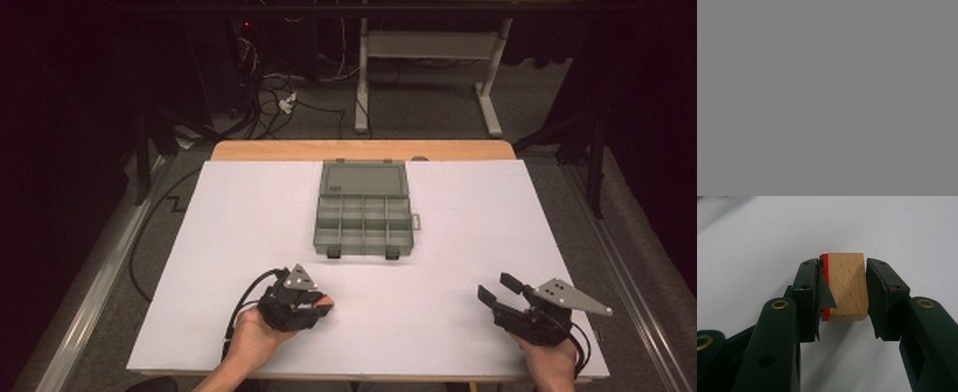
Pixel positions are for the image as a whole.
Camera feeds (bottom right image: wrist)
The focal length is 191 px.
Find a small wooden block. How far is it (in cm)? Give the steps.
Pixel: (847, 286)
Edge pixels: (829, 286), (866, 286)
Apparent span = 866 - 829 = 37 px
Actual span: about 1.9 cm
Distance = focal length * actual span / apparent span = 191 * 1.9 / 37 = 9.8 cm
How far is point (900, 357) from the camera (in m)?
0.111
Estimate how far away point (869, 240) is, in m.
0.133
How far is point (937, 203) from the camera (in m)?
0.151
